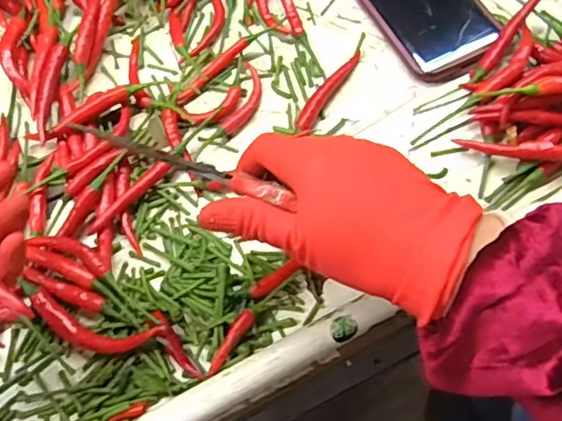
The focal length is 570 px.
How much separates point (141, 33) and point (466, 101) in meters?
0.27

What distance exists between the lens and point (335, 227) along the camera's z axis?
0.884 feet

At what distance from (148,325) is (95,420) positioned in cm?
5.9

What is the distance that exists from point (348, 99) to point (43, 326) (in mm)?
262

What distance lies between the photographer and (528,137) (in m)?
0.40

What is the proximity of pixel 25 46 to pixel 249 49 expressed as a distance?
0.18 m

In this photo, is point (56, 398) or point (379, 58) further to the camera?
point (379, 58)

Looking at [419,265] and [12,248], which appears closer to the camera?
[419,265]

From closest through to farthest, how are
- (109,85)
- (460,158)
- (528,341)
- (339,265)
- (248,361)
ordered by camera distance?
(528,341) < (339,265) < (248,361) < (460,158) < (109,85)

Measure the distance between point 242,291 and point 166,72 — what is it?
0.622ft

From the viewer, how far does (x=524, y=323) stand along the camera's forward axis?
243 millimetres

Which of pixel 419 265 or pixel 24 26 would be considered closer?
pixel 419 265

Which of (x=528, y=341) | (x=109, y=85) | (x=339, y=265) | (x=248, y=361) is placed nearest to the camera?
(x=528, y=341)

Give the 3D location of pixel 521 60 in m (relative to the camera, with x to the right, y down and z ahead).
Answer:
(0.171, -0.107, 0.394)

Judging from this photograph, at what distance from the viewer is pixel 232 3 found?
46.1 cm

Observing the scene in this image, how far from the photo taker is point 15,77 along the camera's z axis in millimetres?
428

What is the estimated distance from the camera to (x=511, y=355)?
0.25 meters

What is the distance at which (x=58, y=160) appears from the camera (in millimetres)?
413

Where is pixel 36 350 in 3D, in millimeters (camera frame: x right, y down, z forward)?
(-156, 87, 374)

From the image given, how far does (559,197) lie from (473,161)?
0.06m

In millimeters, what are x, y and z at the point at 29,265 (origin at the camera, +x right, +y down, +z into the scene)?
(-165, 34, 376)

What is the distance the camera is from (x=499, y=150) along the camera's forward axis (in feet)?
1.28

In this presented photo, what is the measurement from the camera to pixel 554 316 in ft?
0.80
